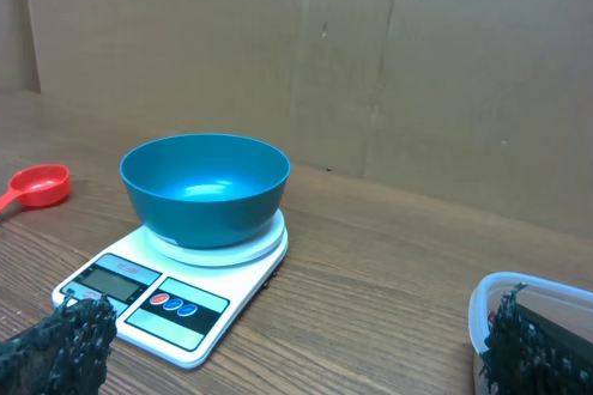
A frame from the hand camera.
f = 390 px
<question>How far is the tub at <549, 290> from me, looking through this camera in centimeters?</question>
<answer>approx. 31.0 centimeters</answer>
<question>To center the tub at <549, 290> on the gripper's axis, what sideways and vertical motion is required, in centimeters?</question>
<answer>19.4 centimeters to the right, 14.0 centimeters down</answer>
